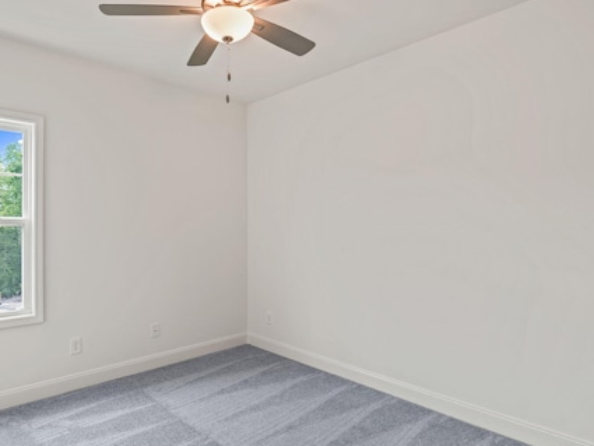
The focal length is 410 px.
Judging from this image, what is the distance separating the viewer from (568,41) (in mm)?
2518

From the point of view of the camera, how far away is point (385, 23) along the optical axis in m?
2.82

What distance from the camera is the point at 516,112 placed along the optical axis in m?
2.71

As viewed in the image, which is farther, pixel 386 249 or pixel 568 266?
pixel 386 249

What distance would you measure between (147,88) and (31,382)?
8.43 feet

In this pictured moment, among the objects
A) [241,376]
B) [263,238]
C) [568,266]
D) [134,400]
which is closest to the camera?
[568,266]

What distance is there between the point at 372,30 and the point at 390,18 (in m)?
0.16

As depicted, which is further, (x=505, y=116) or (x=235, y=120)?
(x=235, y=120)

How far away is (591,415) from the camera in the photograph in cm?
242

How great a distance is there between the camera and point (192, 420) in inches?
107

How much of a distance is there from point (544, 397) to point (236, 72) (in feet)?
10.5

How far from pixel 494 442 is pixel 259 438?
1431mm

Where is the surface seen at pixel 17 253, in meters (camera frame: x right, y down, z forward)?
(-2.12, 0.23, 2.93)

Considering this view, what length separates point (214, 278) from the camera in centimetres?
415

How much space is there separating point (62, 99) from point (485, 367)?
3604mm

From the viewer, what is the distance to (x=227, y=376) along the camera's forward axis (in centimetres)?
349

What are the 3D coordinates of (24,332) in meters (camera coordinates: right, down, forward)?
(-2.02, 0.81, 2.87)

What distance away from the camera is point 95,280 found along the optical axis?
3256 millimetres

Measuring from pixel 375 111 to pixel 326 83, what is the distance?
60cm

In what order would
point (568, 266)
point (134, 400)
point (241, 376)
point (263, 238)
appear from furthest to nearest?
point (263, 238) > point (241, 376) > point (134, 400) > point (568, 266)

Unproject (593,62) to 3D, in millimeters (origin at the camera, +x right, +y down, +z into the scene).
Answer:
(1613, -882, 2442)

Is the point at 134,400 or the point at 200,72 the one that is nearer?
the point at 134,400

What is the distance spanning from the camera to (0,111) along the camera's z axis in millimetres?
2735
